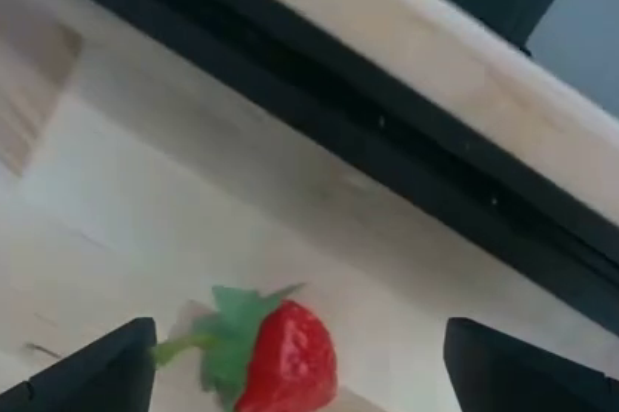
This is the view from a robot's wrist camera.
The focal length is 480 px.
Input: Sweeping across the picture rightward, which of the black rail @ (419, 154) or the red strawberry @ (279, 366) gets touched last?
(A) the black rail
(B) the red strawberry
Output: (A) the black rail
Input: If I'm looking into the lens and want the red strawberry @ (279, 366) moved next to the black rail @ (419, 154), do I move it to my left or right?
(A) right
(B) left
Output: (B) left
